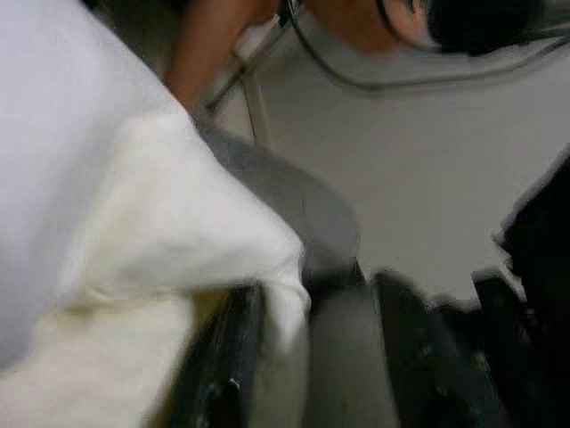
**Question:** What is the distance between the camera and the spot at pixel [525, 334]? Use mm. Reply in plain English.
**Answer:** Along the camera's viewing axis, the spot at pixel [525, 334] is 172 millimeters out.

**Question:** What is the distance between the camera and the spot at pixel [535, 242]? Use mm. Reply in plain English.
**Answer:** Along the camera's viewing axis, the spot at pixel [535, 242] is 178 millimeters out.

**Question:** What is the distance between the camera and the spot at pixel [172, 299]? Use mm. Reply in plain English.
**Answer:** Along the camera's viewing axis, the spot at pixel [172, 299] is 83 millimeters out.

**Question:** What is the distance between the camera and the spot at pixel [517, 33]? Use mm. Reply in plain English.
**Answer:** Along the camera's viewing axis, the spot at pixel [517, 33] is 227 millimeters out.

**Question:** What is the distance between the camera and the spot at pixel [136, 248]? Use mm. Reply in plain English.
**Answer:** Along the camera's viewing axis, the spot at pixel [136, 248] is 73 millimeters out.

